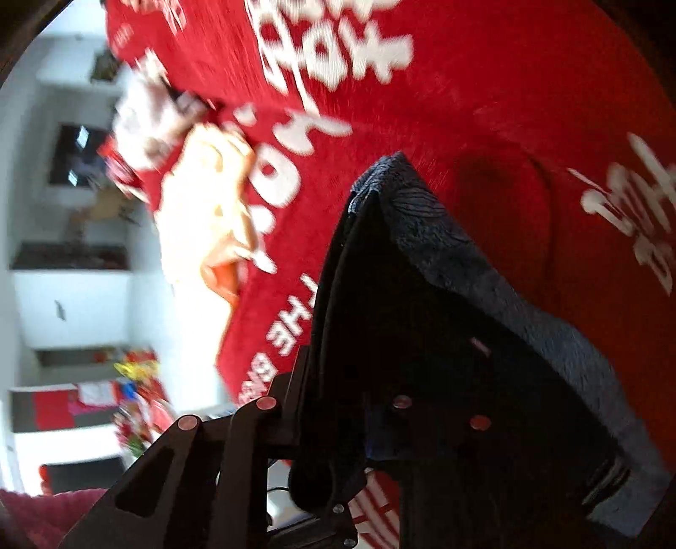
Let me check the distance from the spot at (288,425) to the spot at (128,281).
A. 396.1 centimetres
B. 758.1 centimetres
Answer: A
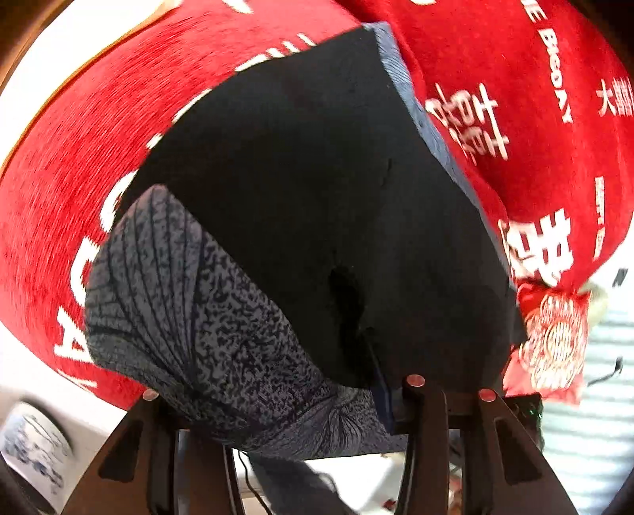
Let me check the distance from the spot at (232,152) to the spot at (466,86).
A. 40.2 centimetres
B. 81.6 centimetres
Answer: A
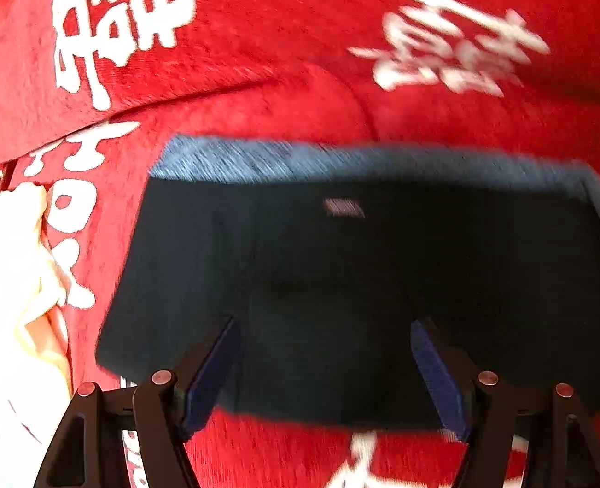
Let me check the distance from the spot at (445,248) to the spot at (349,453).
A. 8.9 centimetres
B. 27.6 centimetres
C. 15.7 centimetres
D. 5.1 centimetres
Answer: C
